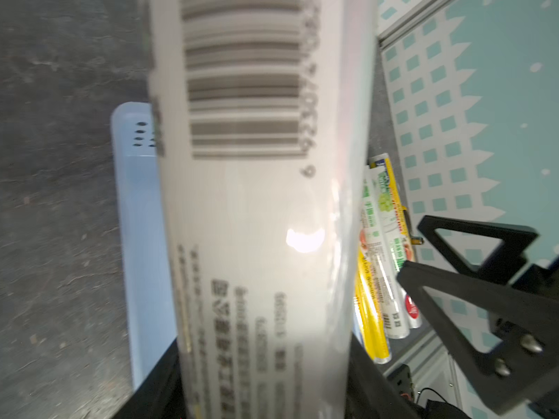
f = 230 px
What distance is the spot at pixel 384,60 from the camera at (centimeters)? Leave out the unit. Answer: 71.0
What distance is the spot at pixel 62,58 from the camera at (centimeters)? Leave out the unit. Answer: 22.2
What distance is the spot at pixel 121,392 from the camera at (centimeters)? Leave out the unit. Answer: 22.3
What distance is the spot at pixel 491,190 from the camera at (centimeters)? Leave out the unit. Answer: 55.5
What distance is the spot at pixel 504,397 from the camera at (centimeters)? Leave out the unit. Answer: 13.6
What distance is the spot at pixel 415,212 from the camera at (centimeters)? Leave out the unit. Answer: 67.8
